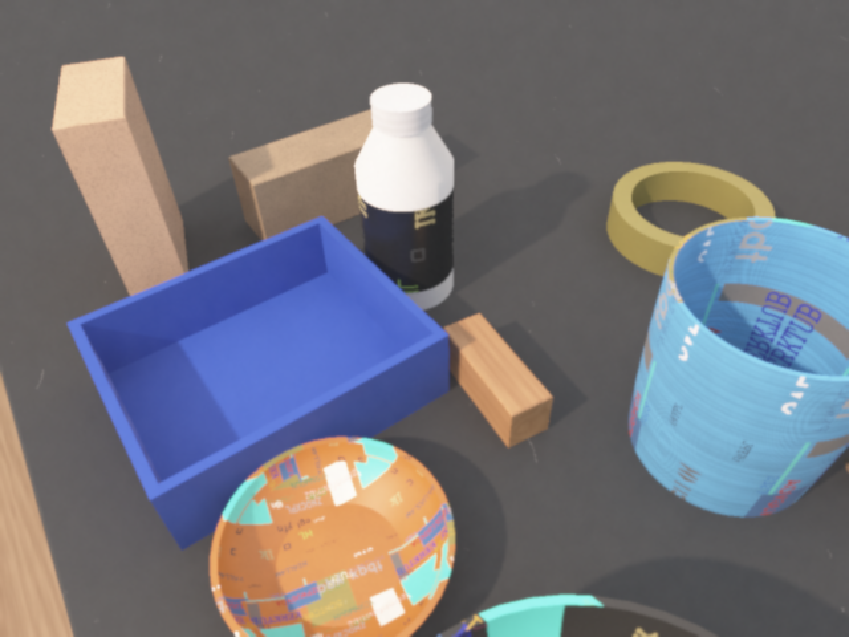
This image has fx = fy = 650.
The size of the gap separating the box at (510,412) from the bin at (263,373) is 8 mm.
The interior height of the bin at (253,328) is 38 mm.
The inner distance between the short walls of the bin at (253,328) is 137 mm.
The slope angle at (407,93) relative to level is 0 degrees.
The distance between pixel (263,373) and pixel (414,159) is 139 mm.
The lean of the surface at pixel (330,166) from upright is 1 degree.
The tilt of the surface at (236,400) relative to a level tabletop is 0 degrees.
